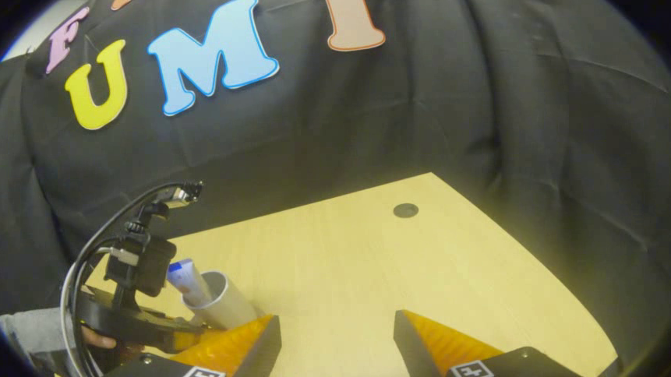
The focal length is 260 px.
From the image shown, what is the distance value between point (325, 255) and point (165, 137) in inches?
22.08

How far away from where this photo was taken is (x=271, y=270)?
411mm

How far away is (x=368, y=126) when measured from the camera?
23.75 inches

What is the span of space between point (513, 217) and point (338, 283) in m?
0.533

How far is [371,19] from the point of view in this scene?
47.6 cm

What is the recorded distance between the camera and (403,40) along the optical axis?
50.6cm

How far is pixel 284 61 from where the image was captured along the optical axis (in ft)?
1.670

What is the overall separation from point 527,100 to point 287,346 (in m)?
0.699

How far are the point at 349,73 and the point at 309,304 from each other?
0.547 meters

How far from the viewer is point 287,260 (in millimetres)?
431

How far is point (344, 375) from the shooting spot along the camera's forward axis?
0.671 feet

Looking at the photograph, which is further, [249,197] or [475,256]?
[249,197]

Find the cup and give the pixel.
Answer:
(220, 304)

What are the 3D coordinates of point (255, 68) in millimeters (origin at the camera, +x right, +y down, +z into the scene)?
(-187, -326, 510)

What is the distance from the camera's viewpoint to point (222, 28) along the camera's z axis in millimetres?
455

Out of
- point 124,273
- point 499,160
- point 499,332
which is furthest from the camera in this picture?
point 499,160

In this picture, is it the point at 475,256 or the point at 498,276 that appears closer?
the point at 498,276

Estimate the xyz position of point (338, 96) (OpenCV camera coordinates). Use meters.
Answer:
(0.008, -0.250, 0.561)
